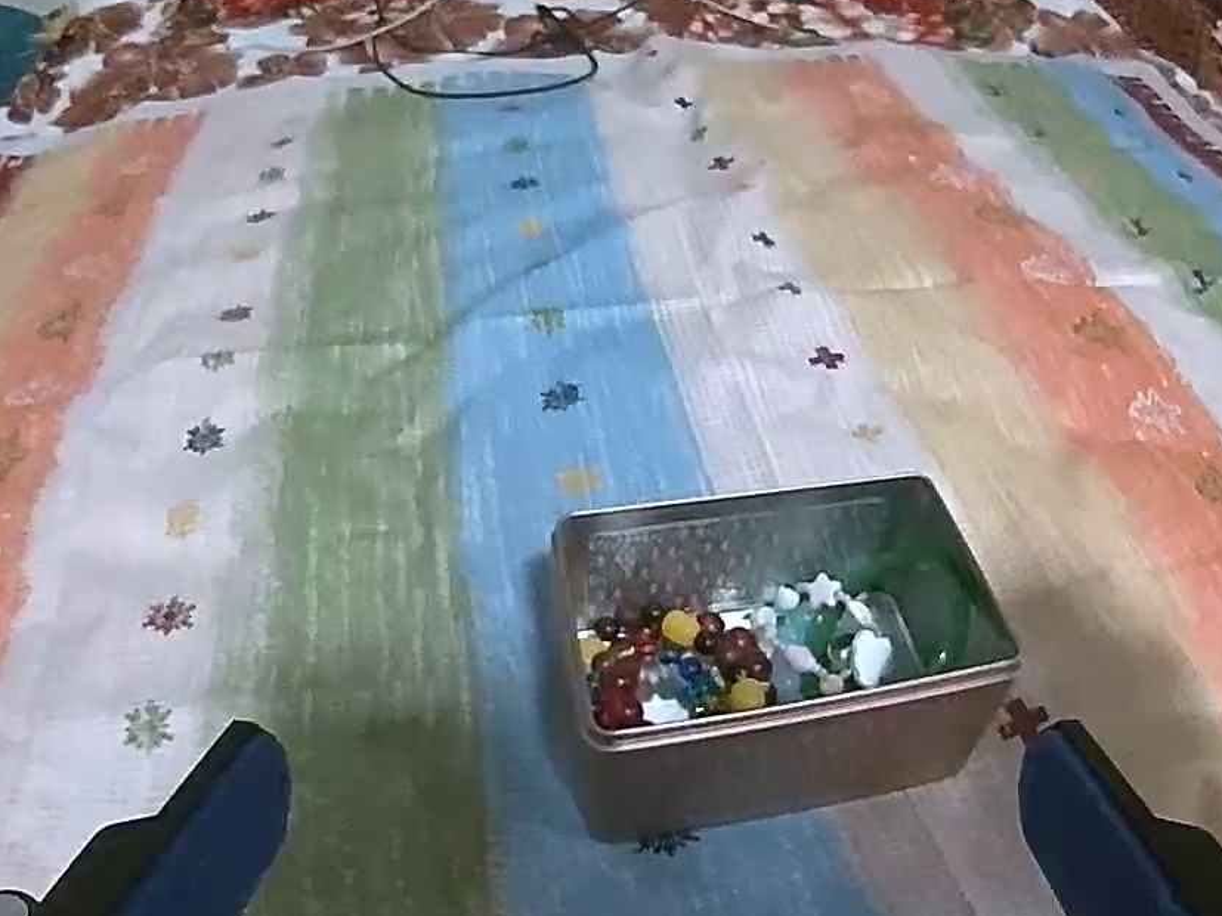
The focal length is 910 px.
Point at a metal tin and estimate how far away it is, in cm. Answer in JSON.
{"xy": [912, 730], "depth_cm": 27.8}
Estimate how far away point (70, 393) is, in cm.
44.3
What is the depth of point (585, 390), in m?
0.460
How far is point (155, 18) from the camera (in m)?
0.826
